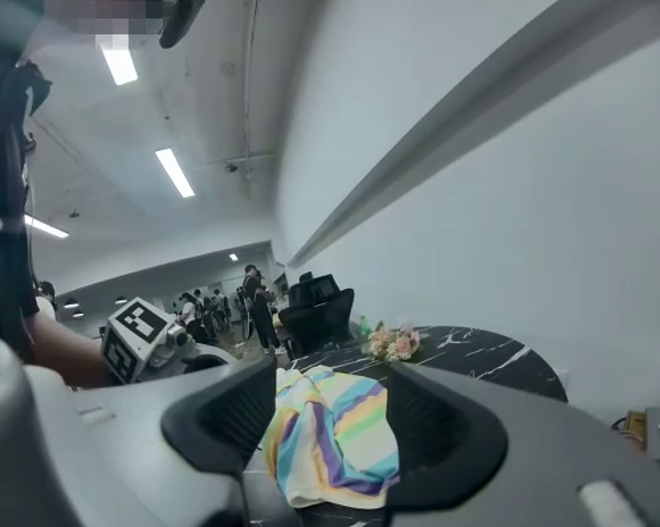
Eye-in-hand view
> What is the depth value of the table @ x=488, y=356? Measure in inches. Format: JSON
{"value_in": 14.4}
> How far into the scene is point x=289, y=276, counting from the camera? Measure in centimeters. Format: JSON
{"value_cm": 444.9}
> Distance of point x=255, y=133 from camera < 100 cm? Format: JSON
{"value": false}
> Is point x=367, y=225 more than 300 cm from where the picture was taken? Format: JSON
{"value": false}
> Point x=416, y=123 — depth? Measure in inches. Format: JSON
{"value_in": 25.7}
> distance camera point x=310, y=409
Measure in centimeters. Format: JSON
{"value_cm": 31.5}
